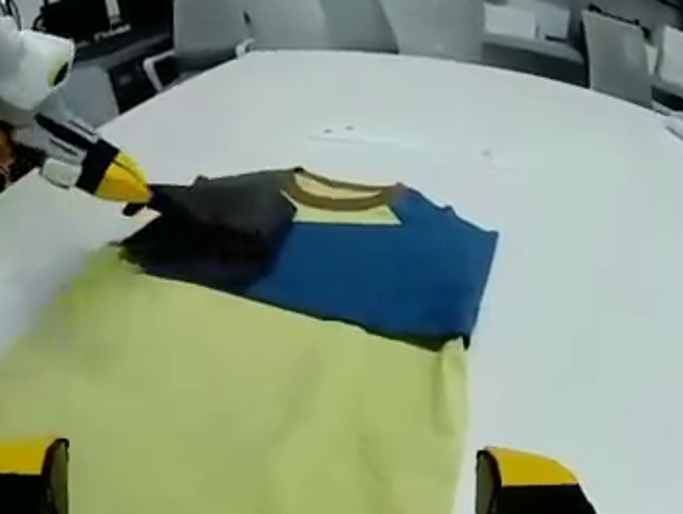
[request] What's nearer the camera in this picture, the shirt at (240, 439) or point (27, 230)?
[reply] The shirt at (240, 439).
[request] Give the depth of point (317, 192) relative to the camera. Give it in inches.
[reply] 17.0 inches.
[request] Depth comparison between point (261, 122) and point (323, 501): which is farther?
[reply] Point (261, 122).
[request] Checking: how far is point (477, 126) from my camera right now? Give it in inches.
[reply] 23.5 inches.
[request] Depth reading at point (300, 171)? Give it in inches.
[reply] 18.6 inches.
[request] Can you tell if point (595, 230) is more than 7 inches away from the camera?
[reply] Yep.
